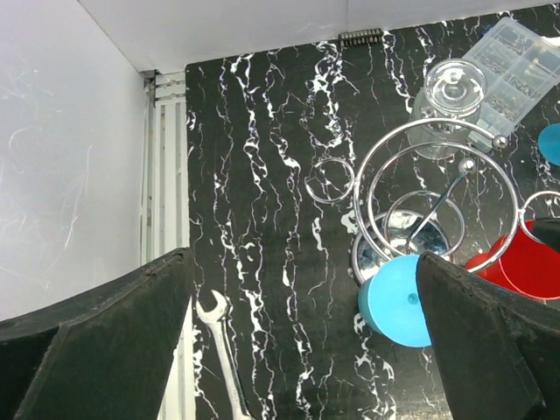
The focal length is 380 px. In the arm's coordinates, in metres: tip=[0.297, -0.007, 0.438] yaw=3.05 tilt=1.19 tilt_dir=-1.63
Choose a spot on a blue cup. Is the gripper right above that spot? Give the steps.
Blue cup: pixel (388, 302)
Where the gripper would land: (329, 315)
Offset right in the picture: about 0.055 m
Offset up in the picture: about -0.002 m
Picture right, in the arm's axes = (cos(yaw), sin(yaw)) = (cos(3.05), sin(3.05)) = (-0.996, 0.091)
Picture up, in the arm's axes = (-sin(yaw), cos(yaw)) = (-0.091, -0.996)
Move = offset right * picture right + offset up * picture up = 0.055 * (-0.996, 0.091) + (-0.002) * (-0.091, -0.996) = (-0.055, 0.007) m
New position = tip + move = (0.297, -0.007) + (-0.055, 0.007) = (0.242, 0.000) m
Length of the move = sqrt((-0.055)^2 + 0.007^2) = 0.055 m
Lined up (within 0.02 m)? 0.055 >= 0.02, so no
